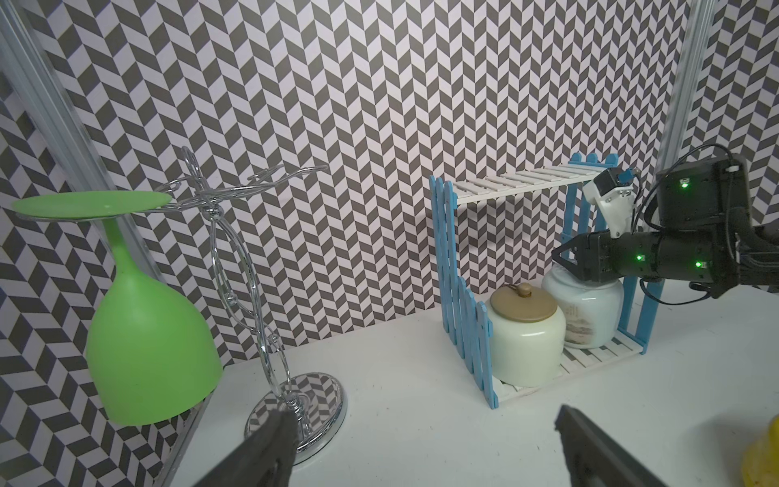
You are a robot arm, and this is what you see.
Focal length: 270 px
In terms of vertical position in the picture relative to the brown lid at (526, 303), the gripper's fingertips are further down.
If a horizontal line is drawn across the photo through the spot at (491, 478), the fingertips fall above it.
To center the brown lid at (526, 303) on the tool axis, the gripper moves 0.168 metres right and 0.148 metres down.
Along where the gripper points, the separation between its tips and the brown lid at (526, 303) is 0.275 metres.
